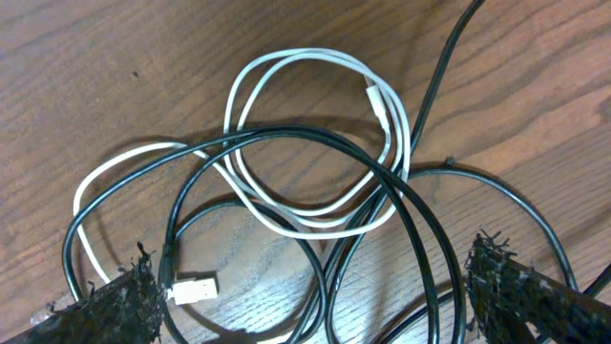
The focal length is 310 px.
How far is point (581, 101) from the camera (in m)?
0.181
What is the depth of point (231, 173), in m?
0.187
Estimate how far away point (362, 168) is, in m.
0.185
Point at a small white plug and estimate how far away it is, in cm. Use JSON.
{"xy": [192, 290], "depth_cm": 19.3}
